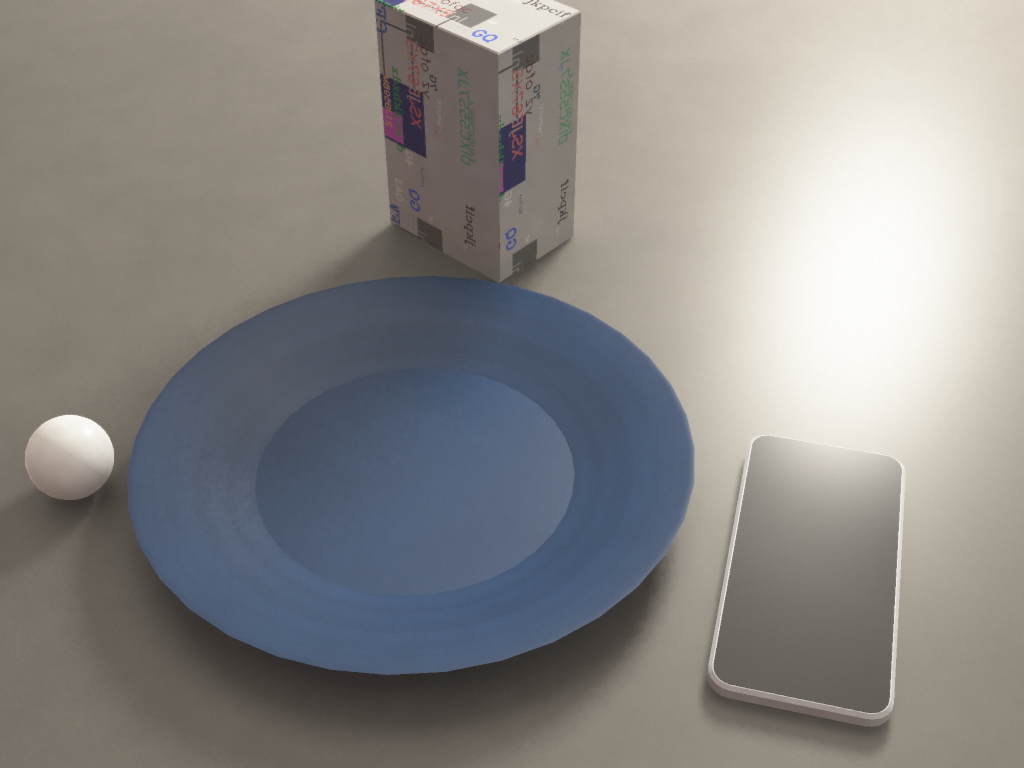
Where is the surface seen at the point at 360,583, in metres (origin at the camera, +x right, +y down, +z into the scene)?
(-0.067, 0.088, 0.593)

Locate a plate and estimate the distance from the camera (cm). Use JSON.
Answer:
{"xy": [411, 475], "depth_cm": 64.3}

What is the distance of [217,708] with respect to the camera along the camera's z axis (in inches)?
21.58

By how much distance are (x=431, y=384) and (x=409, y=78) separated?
0.17 m

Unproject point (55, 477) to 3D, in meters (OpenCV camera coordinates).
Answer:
(-0.208, 0.043, 0.612)

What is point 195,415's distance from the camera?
25.88 inches

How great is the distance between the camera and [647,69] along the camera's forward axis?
3.128ft

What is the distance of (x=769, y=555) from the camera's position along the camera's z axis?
1.965 ft

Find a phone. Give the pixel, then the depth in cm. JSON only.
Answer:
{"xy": [812, 582], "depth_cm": 58.7}

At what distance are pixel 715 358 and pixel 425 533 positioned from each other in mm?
196

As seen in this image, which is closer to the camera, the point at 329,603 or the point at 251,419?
the point at 329,603

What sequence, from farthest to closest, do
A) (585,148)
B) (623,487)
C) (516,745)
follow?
(585,148) > (623,487) > (516,745)

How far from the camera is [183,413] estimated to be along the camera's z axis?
25.81 inches

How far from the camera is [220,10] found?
1024mm

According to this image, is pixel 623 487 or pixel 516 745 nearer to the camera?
pixel 516 745

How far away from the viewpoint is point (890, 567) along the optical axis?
0.59 m

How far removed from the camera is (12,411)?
0.68m

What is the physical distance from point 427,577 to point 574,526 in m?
0.07

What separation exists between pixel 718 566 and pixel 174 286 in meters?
0.35
